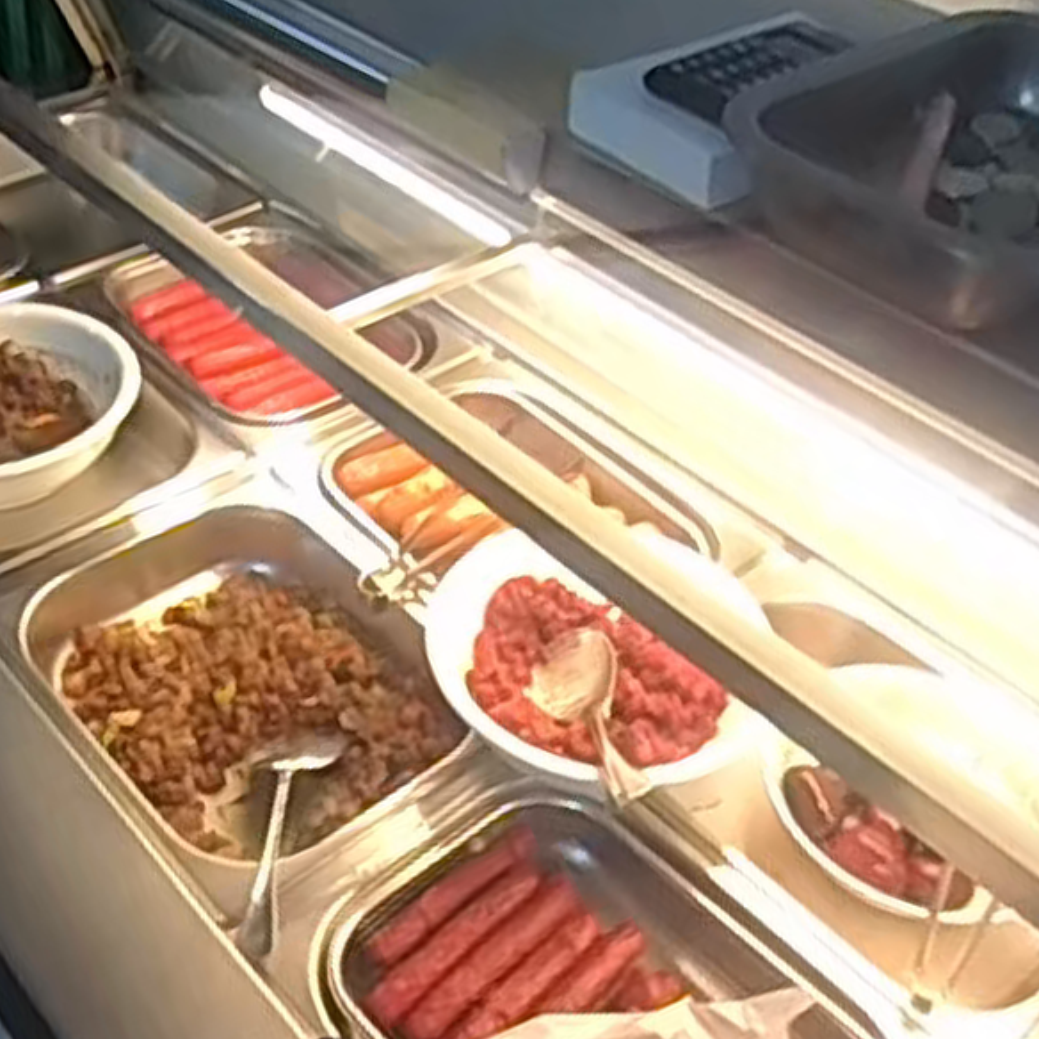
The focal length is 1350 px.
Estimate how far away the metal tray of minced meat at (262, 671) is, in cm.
97.0
